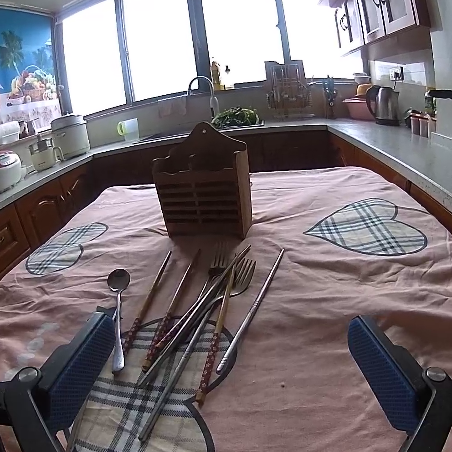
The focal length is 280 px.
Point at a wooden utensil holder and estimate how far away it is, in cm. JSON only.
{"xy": [204, 195], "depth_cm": 43.6}
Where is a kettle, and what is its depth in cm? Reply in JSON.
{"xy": [384, 104], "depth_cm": 126.4}
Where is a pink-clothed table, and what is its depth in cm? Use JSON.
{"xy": [339, 295], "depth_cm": 28.3}
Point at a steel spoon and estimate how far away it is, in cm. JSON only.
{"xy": [119, 286], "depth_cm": 35.8}
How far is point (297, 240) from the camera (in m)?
0.422
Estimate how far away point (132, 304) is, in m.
0.327
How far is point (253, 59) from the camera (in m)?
1.878
